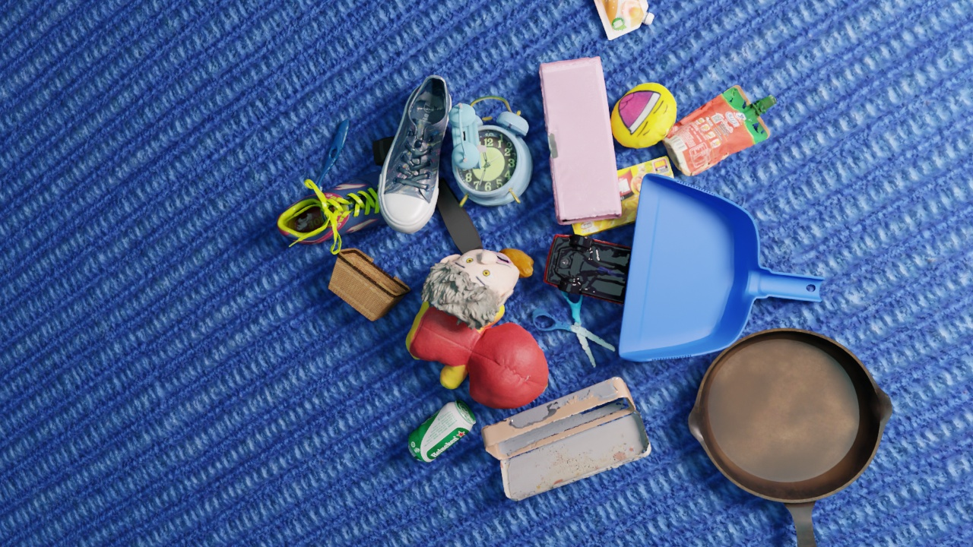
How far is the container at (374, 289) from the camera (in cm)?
105.1
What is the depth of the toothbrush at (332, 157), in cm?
108.6
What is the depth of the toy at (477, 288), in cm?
96.8
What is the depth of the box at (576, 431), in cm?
97.0
